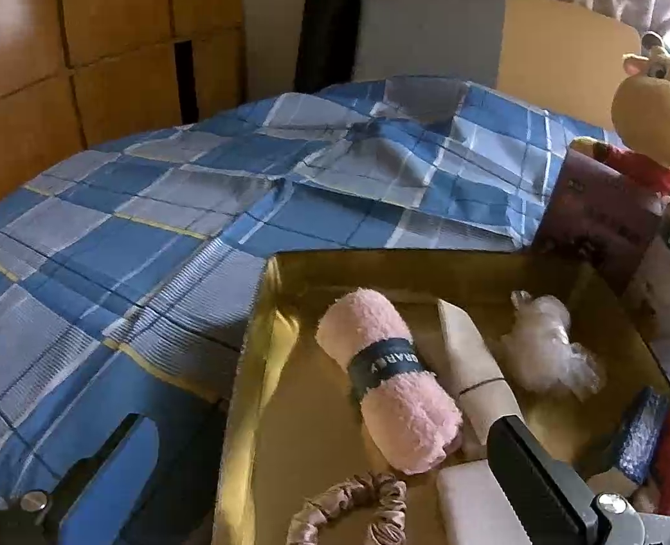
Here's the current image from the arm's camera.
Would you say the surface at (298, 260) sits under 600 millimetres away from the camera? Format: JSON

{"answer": true}

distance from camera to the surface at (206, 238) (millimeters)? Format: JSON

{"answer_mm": 401}

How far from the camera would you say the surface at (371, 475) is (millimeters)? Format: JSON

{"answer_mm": 203}

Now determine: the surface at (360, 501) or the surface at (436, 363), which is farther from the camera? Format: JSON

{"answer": "surface at (436, 363)"}

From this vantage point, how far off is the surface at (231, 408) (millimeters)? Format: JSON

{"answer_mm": 188}

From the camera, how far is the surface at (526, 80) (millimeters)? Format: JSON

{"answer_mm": 818}

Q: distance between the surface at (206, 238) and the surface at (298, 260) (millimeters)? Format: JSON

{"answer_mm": 149}

